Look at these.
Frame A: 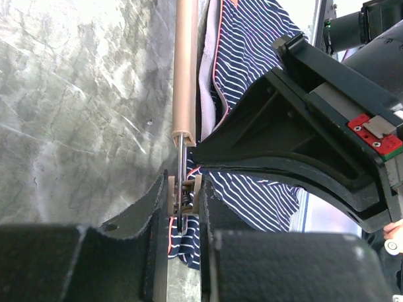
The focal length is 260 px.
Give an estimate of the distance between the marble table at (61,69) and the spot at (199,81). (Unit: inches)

4.5 inches

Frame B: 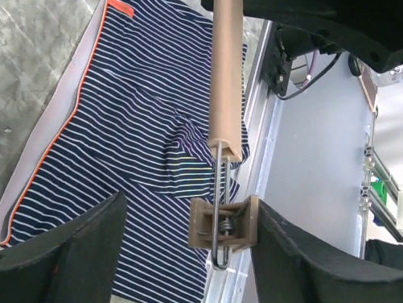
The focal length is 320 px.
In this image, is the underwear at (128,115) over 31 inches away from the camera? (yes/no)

no

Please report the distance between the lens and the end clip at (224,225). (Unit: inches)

5.2 inches

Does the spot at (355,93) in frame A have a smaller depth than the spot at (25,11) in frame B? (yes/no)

yes

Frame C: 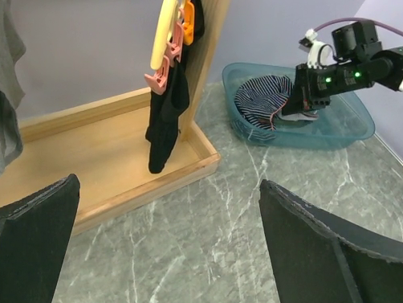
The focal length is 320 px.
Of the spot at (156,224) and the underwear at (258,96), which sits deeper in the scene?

the underwear at (258,96)

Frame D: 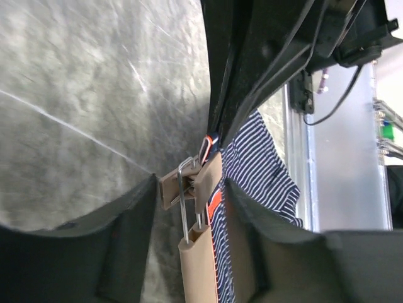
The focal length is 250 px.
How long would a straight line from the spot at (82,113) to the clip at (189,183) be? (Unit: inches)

4.4 inches

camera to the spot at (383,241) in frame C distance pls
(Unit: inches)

3.2 inches

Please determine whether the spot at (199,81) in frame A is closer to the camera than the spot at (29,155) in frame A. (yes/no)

no

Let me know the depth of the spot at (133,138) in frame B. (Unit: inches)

13.0 inches

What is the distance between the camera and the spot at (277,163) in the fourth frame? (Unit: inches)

14.5 inches

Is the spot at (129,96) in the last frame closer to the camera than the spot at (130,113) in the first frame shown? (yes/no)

no

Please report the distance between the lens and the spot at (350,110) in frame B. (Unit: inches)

32.4 inches

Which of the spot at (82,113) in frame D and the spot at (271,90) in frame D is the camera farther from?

the spot at (82,113) in frame D

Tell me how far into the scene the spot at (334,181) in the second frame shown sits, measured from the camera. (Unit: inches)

27.8 inches

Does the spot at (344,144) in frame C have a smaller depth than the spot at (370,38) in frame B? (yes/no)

no

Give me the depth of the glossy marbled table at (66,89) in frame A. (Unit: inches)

5.7 inches

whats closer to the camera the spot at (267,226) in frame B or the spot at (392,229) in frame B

the spot at (267,226) in frame B

